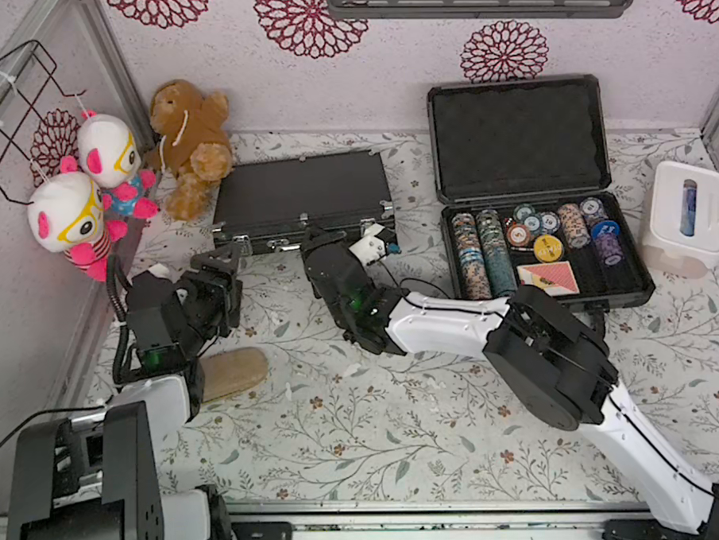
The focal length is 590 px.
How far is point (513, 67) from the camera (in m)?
1.175
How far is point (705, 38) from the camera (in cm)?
111.5
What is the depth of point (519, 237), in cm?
104.4
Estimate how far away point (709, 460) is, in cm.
83.3
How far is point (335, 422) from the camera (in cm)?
86.5
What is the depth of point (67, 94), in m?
0.893
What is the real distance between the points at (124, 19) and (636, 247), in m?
0.989
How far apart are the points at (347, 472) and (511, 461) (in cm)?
23.0
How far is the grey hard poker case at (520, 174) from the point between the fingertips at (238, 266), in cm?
52.3
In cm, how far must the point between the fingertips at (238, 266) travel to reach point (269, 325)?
12.7
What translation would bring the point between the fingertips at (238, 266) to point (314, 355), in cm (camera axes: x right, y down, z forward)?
11.1, 14.5, 3.2
